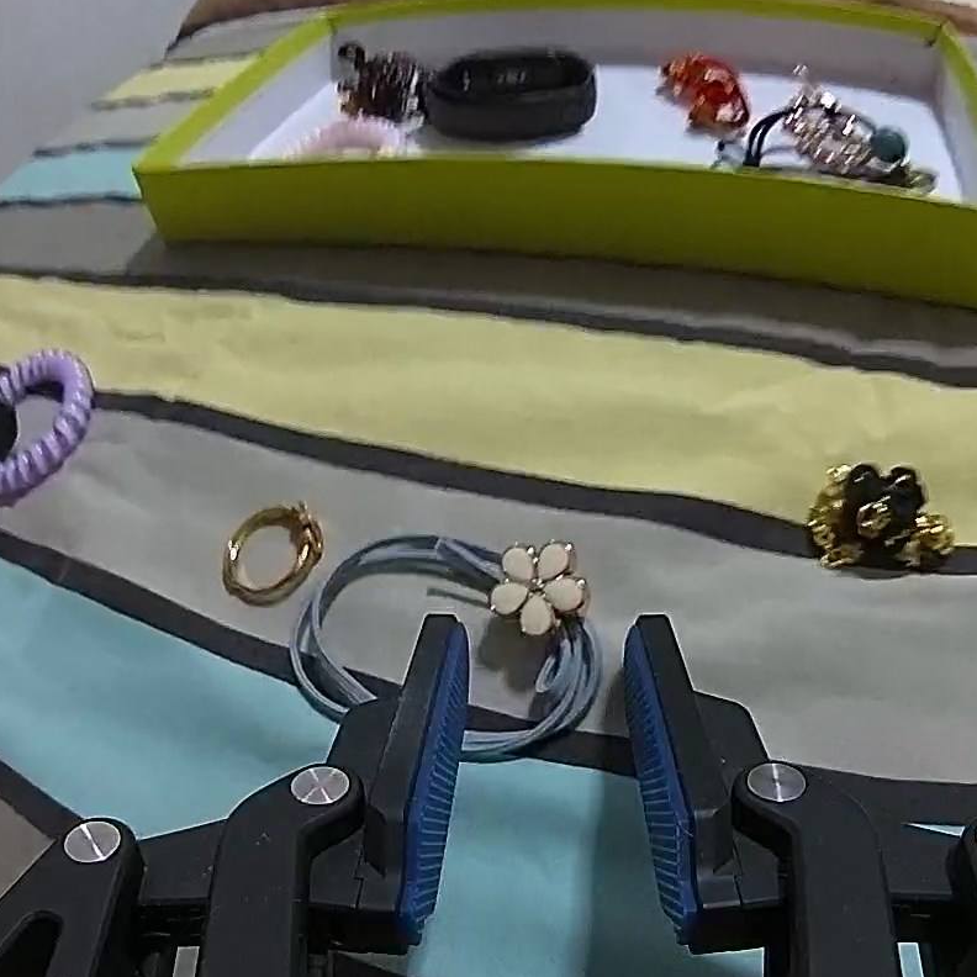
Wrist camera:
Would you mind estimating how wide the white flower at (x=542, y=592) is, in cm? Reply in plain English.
The true width of the white flower at (x=542, y=592) is 1.6 cm.
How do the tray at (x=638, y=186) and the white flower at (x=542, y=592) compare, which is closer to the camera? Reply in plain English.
From the camera's viewpoint, the closer of the tray at (x=638, y=186) and the white flower at (x=542, y=592) is the white flower.
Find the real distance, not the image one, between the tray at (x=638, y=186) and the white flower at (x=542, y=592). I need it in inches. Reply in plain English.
The tray at (x=638, y=186) and the white flower at (x=542, y=592) sit about 4.2 in from each other.
